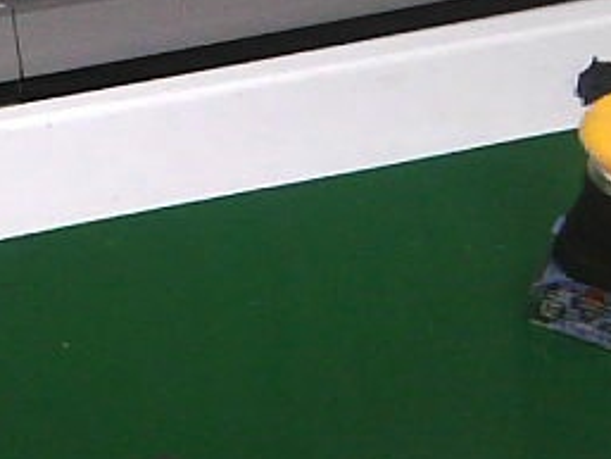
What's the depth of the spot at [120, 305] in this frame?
38.3 centimetres
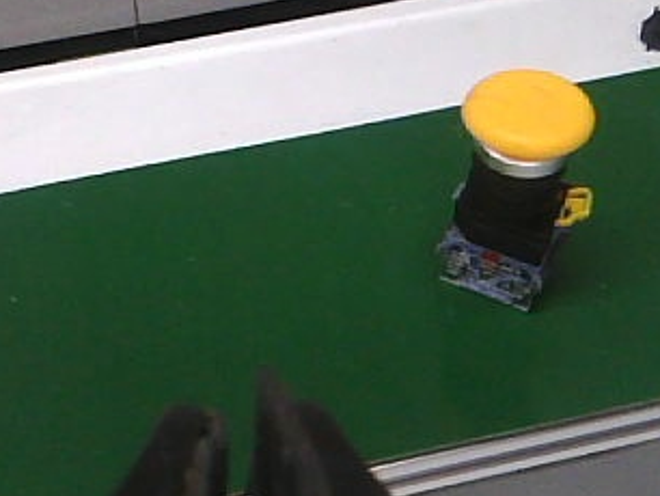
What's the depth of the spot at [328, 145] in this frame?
41.8 centimetres
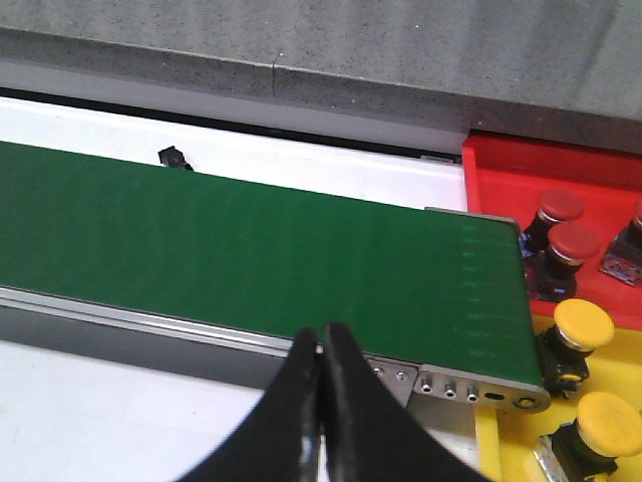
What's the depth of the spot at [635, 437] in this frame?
27.5 centimetres
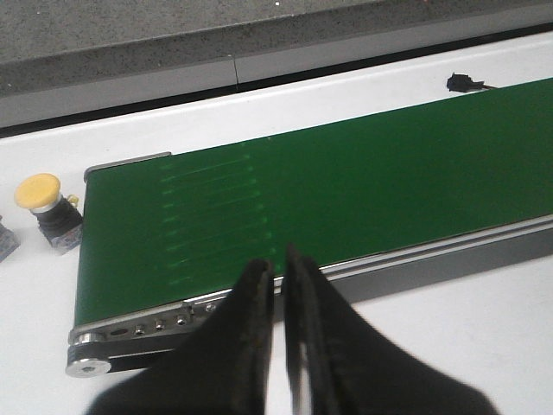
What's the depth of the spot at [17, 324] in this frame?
36.6 centimetres
